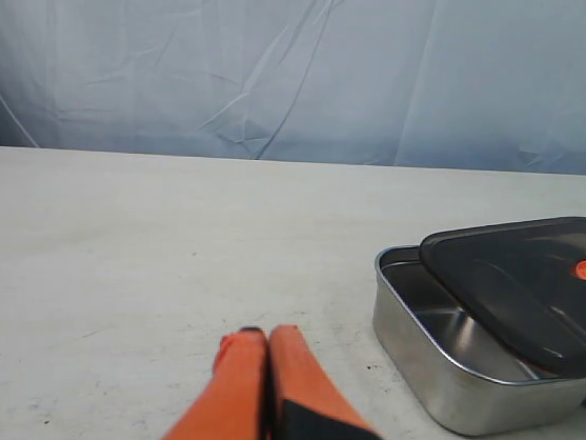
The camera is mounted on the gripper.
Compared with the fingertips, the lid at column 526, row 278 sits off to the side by 18.5 centimetres to the right.
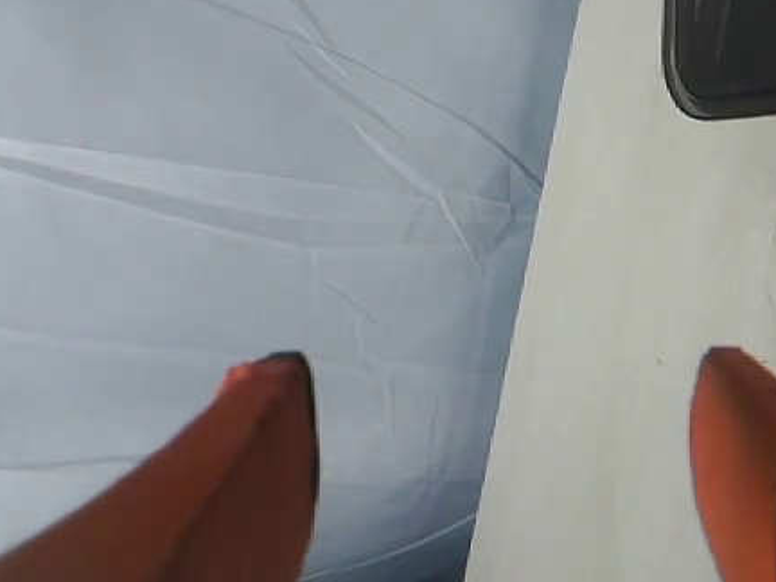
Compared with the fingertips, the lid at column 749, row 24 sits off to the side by 11.2 centimetres to the right.
